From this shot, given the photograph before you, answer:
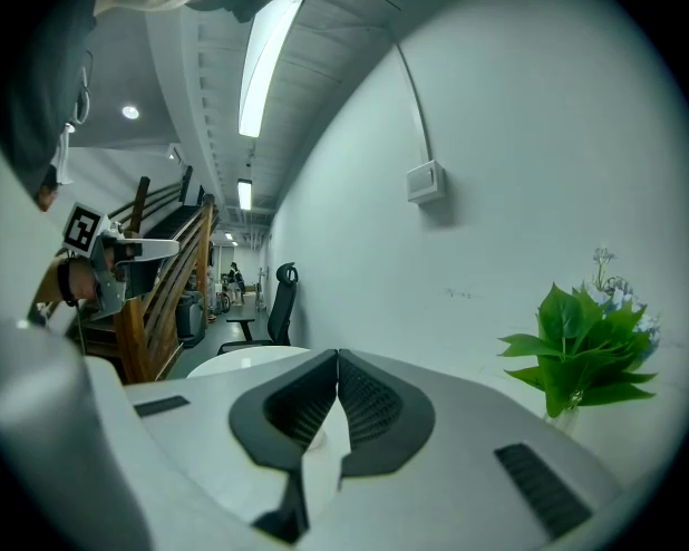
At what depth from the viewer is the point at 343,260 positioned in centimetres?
75.7

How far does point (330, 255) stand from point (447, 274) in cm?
62.3

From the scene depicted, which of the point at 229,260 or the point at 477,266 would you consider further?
the point at 229,260

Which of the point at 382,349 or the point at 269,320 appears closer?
the point at 382,349

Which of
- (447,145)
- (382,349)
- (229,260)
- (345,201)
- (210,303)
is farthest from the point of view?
(229,260)

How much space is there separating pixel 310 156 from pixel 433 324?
5.222 feet

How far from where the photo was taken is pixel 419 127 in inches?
14.55

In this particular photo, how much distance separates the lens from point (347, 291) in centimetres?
72.6

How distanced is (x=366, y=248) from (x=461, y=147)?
1.393ft

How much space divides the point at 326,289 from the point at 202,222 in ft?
8.471

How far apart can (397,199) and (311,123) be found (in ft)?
5.301

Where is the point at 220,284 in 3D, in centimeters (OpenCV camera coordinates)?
(-289.2, 23.1, 340.7)

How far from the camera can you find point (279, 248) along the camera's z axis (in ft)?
7.864

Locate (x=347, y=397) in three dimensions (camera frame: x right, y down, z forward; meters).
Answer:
(0.002, 0.077, 0.093)

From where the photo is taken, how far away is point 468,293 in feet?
1.001

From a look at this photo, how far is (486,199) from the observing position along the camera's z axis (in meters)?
0.263

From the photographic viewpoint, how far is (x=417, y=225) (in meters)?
0.419

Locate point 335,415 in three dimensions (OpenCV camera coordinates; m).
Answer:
(-0.023, 0.357, 0.360)

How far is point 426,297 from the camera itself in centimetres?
39.7

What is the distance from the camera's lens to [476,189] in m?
0.278

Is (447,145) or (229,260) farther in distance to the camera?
(229,260)

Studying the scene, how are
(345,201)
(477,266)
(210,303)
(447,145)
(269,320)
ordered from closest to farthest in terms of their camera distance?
(477,266) < (447,145) < (345,201) < (269,320) < (210,303)

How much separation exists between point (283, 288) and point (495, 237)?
50.61 inches
